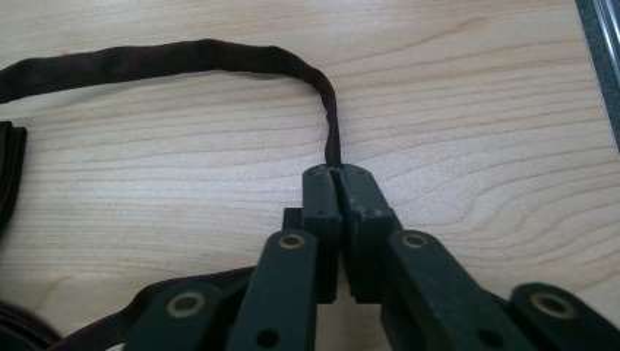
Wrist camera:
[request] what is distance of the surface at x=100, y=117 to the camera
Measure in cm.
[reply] 13.2 cm.
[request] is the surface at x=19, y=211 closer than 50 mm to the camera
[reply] Nope.
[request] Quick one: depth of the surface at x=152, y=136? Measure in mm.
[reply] 127 mm.
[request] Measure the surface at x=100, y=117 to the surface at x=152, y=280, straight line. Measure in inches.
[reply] 2.8 in.
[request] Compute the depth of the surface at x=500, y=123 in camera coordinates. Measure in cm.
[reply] 11.5 cm.
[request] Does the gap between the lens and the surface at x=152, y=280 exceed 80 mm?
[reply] Yep.
